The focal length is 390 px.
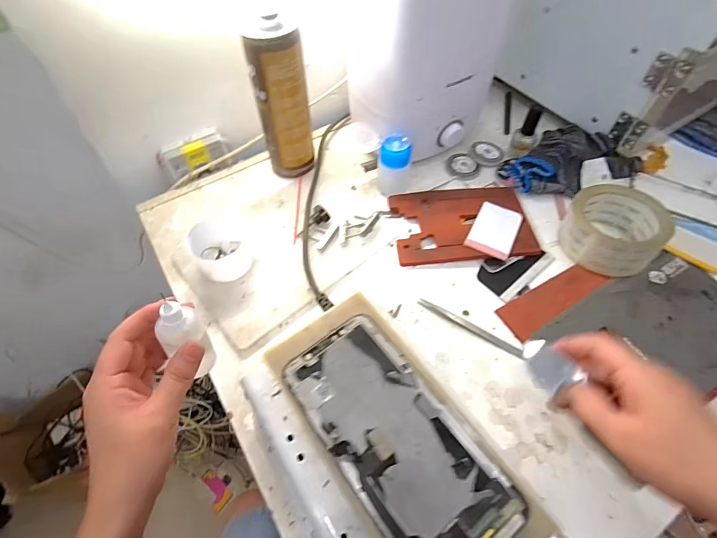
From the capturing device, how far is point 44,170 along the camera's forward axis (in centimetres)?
60.5

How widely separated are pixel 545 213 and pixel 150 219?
519 mm

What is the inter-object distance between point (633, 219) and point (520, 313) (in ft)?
0.616

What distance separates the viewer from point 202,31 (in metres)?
0.445

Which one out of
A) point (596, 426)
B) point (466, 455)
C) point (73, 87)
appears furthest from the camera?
point (73, 87)

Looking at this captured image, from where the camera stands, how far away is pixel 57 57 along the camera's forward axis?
38.5cm

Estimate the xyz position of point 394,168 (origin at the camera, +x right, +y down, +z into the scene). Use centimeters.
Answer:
(4.6, -13.1, 49.8)

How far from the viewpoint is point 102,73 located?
42.0 centimetres

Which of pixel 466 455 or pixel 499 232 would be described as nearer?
pixel 466 455

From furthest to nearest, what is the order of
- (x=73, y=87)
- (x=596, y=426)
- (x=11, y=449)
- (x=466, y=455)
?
(x=11, y=449)
(x=73, y=87)
(x=596, y=426)
(x=466, y=455)

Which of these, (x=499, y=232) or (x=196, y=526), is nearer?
(x=499, y=232)

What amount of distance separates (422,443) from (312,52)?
1.692 ft

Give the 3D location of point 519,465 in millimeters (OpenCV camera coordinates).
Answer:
(140, 171, 355)

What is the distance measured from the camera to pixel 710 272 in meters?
0.452

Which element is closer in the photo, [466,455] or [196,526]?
[466,455]

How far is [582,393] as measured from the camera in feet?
0.978

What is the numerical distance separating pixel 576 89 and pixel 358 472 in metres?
0.574

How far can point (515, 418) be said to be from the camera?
37.5cm

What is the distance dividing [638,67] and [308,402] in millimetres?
534

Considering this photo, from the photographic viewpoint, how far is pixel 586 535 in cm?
32.5

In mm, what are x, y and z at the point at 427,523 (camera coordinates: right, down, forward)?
(34, 127, 203)

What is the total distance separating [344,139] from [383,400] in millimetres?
447

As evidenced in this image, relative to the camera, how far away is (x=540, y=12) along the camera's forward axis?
1.711ft
